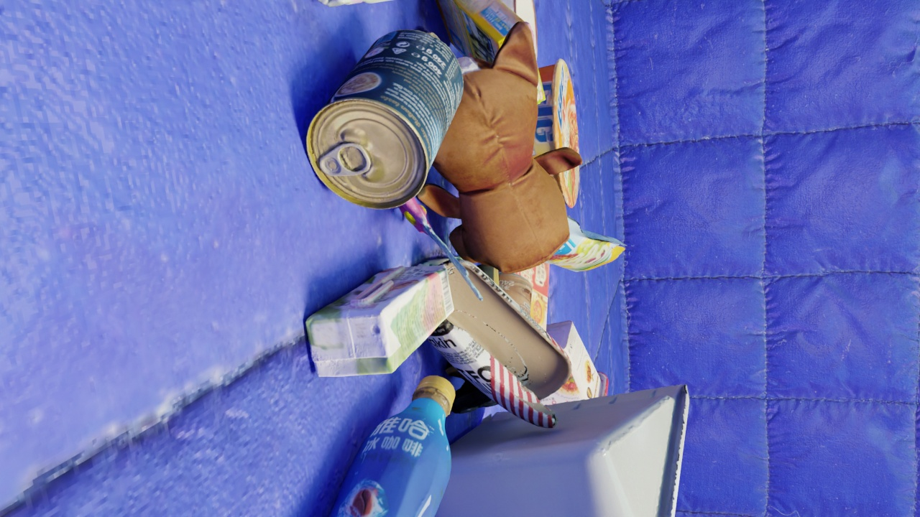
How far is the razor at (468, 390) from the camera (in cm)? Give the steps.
Edge pixels: (478, 265), (472, 411)
Real span parallel to the image plane ~ 14.5 cm
Span in pixels = sqrt((478 - 472)**2 + (411 - 265)**2) = 146 px
Focal length ~ 660 px
Depth = focal length * real span / span in pixels = 660 * 14.5 / 146 = 65.5 cm
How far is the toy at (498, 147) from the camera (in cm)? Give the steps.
Edge pixels: (530, 30), (451, 243)
Real span parallel to the image plane ~ 19.2 cm
Span in pixels = sqrt((530 - 451)**2 + (243 - 30)**2) = 227 px
Depth = focal length * real span / span in pixels = 660 * 19.2 / 227 = 55.8 cm
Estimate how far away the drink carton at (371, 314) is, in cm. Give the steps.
Edge pixels: (315, 367), (448, 282)
Real span parallel to the image plane ~ 10.5 cm
Span in pixels = sqrt((448 - 315)**2 + (367 - 282)**2) = 158 px
Depth = focal length * real span / span in pixels = 660 * 10.5 / 158 = 43.9 cm
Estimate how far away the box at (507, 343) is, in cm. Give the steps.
Edge pixels: (426, 262), (547, 395)
Real span parallel to the image plane ~ 15.3 cm
Span in pixels = sqrt((547 - 426)**2 + (395 - 262)**2) = 180 px
Depth = focal length * real span / span in pixels = 660 * 15.3 / 180 = 56.1 cm
